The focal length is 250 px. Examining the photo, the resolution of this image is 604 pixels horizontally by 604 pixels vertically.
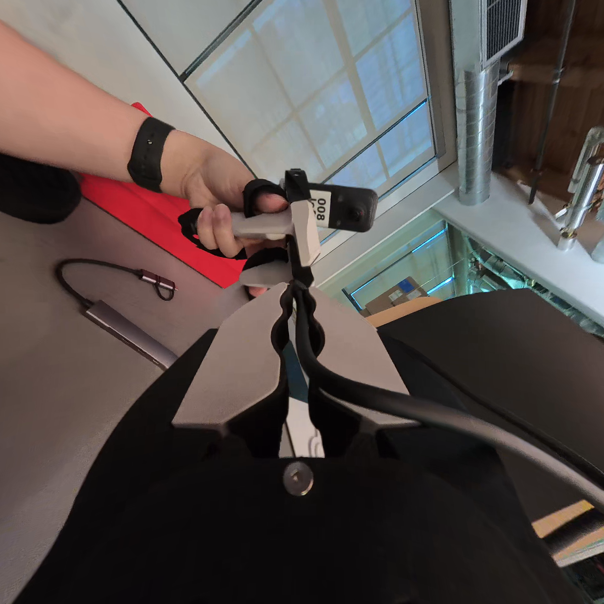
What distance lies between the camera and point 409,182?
11.073 ft

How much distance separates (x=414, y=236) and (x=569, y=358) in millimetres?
3534

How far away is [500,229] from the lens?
2763 mm

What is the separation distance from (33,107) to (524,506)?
0.589m

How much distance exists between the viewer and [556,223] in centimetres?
251.4

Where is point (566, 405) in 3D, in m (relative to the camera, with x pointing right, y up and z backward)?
(0.354, -0.139, -0.340)

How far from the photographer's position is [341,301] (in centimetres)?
464.5

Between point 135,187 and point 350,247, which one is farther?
point 350,247

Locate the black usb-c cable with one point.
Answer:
[302, 327]

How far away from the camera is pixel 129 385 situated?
23.6 cm

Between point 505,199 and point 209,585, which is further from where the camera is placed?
point 505,199

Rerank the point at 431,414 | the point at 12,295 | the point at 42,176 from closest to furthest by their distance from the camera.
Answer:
the point at 431,414 < the point at 12,295 < the point at 42,176

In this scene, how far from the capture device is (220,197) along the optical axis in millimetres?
238

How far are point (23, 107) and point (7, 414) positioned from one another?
0.223 m

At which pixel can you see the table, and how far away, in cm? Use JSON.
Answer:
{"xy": [49, 376], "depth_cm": 18.9}

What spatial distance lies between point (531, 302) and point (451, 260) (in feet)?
17.020

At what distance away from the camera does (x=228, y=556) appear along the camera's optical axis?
0.134ft

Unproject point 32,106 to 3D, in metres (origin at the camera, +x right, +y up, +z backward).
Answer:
(-0.207, 0.150, -0.194)

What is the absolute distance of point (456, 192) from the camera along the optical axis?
3.276 m
